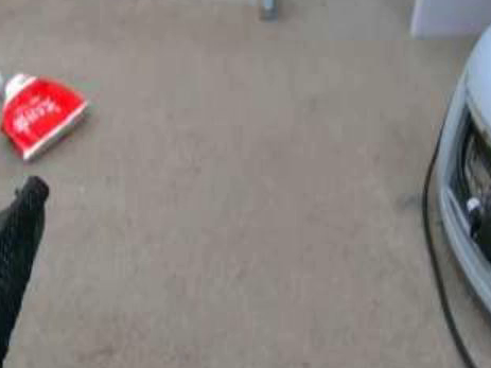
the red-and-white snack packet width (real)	13.3 centimeters
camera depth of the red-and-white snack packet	88.7 centimeters
